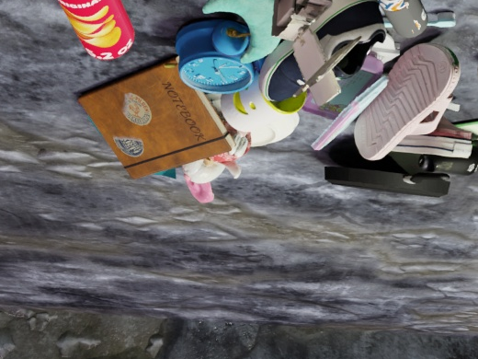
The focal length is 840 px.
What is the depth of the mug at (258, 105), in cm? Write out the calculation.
Opposite edges: (219, 104), (303, 104)
True size ~ 12.2 cm
Apparent size = 303 - 219 = 84 px
Distance from the camera = focal length * true size / apparent size = 840 * 12.2 / 84 = 122.0 cm
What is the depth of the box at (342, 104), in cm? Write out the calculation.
Opposite edges: (311, 143), (387, 78)
True size ~ 14.4 cm
Apparent size = sqrt((387 - 311)**2 + (143 - 78)**2) = 100 px
Distance from the camera = focal length * true size / apparent size = 840 * 14.4 / 100 = 121.0 cm
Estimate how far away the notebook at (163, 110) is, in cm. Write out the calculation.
Opposite edges: (106, 143), (210, 102)
True size ~ 17.2 cm
Apparent size = sqrt((210 - 106)**2 + (143 - 102)**2) = 112 px
Distance from the camera = focal length * true size / apparent size = 840 * 17.2 / 112 = 129.0 cm
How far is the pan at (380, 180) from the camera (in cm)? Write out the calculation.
Opposite edges: (325, 177), (449, 186)
True size ~ 21.3 cm
Apparent size = sqrt((449 - 325)**2 + (186 - 177)**2) = 124 px
Distance from the camera = focal length * true size / apparent size = 840 * 21.3 / 124 = 144.3 cm
